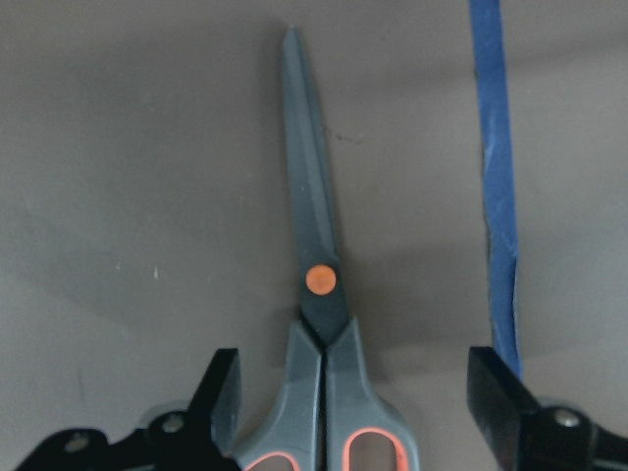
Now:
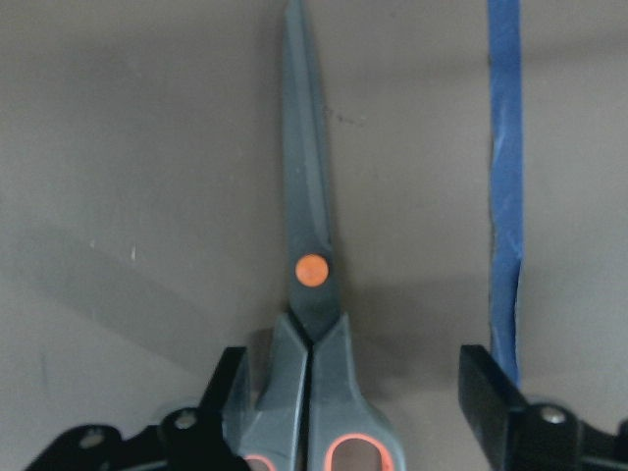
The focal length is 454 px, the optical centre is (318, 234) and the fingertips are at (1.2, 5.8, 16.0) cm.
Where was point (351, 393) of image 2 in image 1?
[363, 391]
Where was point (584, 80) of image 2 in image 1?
[567, 87]
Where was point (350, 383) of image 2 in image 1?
[363, 381]
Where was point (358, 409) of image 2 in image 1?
[371, 405]
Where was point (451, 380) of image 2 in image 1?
[457, 372]
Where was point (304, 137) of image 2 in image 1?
[307, 158]
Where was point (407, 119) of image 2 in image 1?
[402, 134]
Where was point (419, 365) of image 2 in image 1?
[426, 359]
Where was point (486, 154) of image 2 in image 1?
[477, 162]
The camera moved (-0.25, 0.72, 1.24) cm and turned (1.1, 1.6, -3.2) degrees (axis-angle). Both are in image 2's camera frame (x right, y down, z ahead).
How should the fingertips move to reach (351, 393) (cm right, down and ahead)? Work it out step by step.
Same point in image 1: (363, 391)
Lens distortion: small
Corrected for the turn = (363, 391) rotated by (-1.1, -1.6, 3.2) degrees = (341, 402)
Shift in x = 341 − 351 = -10 px
Pixels from centre = 341 − 318 = 23 px
Depth = (focal length × move right − pixels from centre × move ahead) ÷ shift = (454 × (-0.25) − 23 × 1.24) ÷ (-10) = (-113.5 − 28.52) ÷ (-10) = -142.02 ÷ (-10) = 14.2 cm
Right of the camera = (x − centre x) × depth ÷ focal length = (351 − 318) × 14.2 ÷ 454 = 1.0 cm
Down from the camera = (y − centre y) × depth ÷ focal length = (393 − 234) × 14.2 ÷ 454 = 5.0 cm
From the fingertips = (right, down, depth) − fingertips = (1.0, 5.0, 14.2) − (1.2, 5.8, 16.0) = (-0.2, -0.8, -1.8) cm
Between the fingers? maybe
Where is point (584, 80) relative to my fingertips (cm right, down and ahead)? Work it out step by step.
Same point in image 1: (567, 87)
Lens distortion: small
Corrected for the turn = (567, 87) rotated by (-1.1, -1.6, 3.2) degrees = (557, 112)
Shift in y = 112 − 80 = 32 px
Pixels from centre = 112 − 234 = -122 px
Depth = (focal length × move down − pixels from centre × move ahead) ÷ shift = (454 × 0.72 − (-122) × 1.24) ÷ 32 = (326.88 − (-151.28)) ÷ 32 = 478.16 ÷ 32 = 14.9 cm
Right of the camera = (x − centre x) × depth ÷ focal length = (584 − 318) × 14.9 ÷ 454 = 8.7 cm
Down from the camera = (y − centre y) × depth ÷ focal length = (80 − 234) × 14.9 ÷ 454 = -5.1 cm
From the fingertips = (right, down, depth) − fingertips = (8.7, -5.1, 14.9) − (1.2, 5.8, 16.0) = (7.5, -10.9, -1.1) cm
Between the fingers? no
